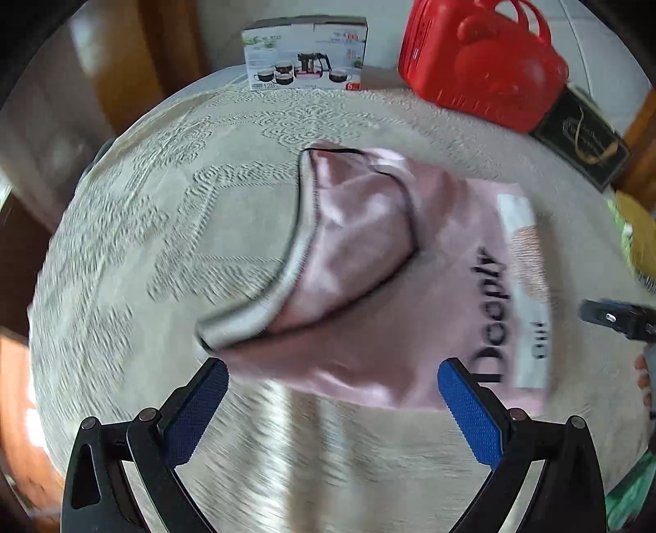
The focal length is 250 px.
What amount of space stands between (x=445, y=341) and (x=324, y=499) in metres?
0.174

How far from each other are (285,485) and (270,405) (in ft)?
0.244

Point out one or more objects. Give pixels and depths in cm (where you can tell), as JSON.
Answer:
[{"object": "pink T-shirt", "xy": [369, 295], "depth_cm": 21.2}, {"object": "tea-set box", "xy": [306, 55]}, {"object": "white lace cloth", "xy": [144, 230]}, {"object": "black box", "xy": [582, 140]}, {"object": "red plastic case", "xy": [484, 62]}]

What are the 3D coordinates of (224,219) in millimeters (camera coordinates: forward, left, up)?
(255, 117, 73)

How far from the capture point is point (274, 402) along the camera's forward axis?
0.188 meters

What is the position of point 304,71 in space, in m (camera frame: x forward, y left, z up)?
(0.330, 0.046, 0.381)

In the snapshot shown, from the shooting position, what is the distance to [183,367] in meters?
0.195

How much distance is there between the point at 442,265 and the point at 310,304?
133 millimetres

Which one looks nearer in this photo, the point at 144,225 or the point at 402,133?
the point at 144,225

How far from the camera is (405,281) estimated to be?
221 mm

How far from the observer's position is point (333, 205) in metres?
0.233

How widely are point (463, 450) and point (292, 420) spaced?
0.160 meters

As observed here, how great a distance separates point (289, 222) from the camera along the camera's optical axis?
25.3cm

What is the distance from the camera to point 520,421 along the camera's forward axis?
0.182ft

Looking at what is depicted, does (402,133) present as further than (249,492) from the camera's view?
Yes

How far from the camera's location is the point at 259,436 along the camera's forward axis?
17.7 centimetres

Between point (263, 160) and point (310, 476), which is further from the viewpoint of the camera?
point (263, 160)

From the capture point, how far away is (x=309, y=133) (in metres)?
0.315
